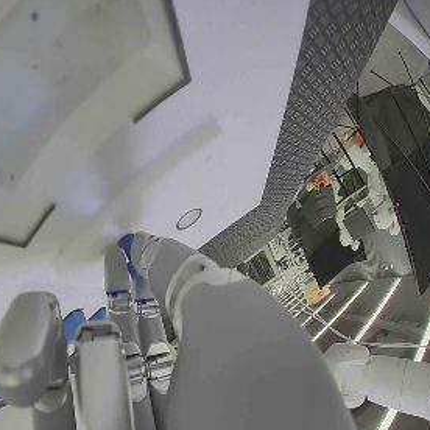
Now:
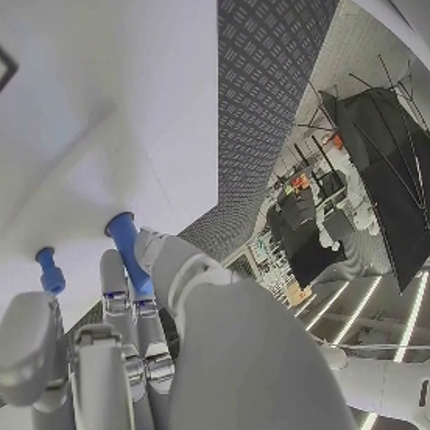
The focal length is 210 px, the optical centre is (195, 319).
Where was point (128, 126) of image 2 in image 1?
[214, 137]
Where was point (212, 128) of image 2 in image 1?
[269, 141]
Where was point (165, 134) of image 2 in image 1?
[236, 145]
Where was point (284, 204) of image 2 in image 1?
[304, 201]
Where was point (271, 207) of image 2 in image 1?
[292, 205]
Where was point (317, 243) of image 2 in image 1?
[336, 242]
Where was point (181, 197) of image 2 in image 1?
[233, 198]
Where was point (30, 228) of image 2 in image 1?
[116, 216]
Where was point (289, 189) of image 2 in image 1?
[310, 186]
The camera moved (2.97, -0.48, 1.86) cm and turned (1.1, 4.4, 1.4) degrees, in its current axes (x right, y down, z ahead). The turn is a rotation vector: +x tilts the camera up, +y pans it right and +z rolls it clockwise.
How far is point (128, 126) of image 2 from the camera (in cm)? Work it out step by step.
In image 1: (214, 137)
Lens distortion: too large to triangulate
Estimated depth ~ 7.4 cm
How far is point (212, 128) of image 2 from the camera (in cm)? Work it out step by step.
In image 1: (269, 141)
Lens distortion: too large to triangulate
Estimated depth ~ 11.2 cm
